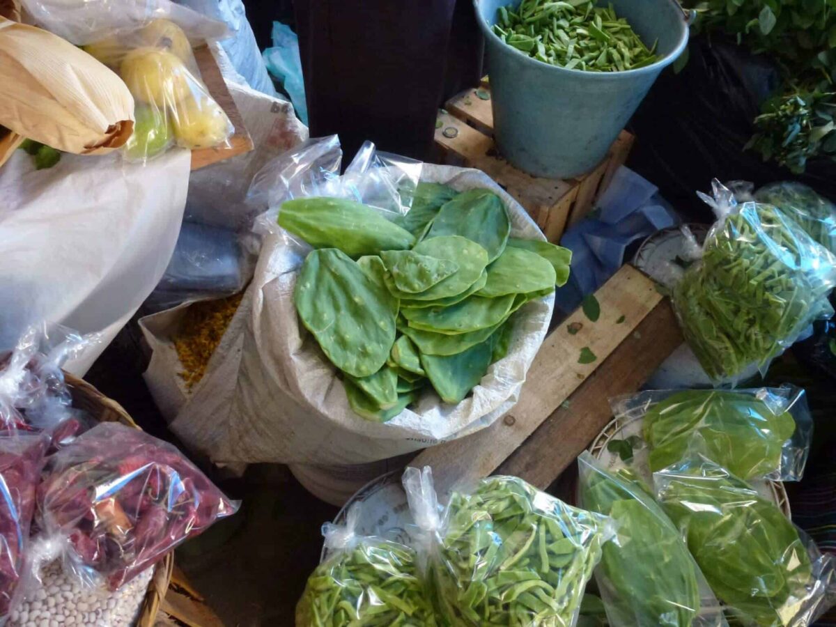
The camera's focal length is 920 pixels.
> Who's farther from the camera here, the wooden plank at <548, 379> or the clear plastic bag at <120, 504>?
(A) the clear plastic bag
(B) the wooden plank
B
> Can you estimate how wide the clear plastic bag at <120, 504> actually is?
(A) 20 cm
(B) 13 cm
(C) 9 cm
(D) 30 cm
A
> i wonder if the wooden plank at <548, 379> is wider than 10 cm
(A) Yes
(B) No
B
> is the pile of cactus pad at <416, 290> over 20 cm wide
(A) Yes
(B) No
A
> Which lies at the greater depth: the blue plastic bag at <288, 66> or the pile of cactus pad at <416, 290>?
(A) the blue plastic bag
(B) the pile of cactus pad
A
